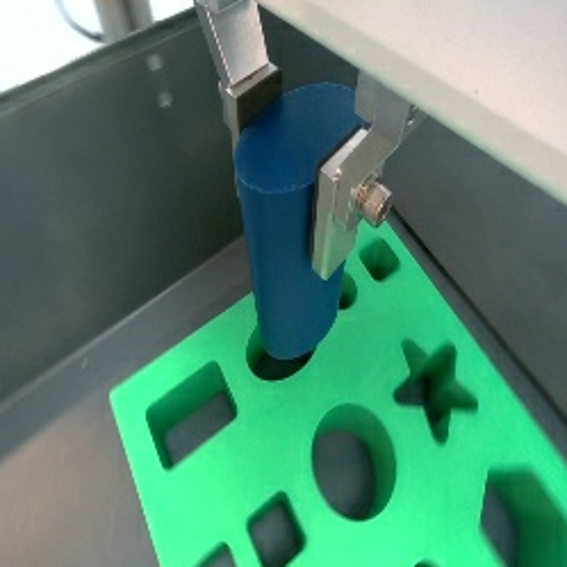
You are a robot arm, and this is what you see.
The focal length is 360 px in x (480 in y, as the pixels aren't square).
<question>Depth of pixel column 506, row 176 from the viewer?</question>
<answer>300 millimetres</answer>
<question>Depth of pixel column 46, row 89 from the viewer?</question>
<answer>206 millimetres</answer>
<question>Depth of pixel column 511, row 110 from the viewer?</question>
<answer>63 millimetres</answer>
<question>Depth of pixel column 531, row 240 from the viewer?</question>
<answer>291 millimetres</answer>
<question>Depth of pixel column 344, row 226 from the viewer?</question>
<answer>119 millimetres</answer>
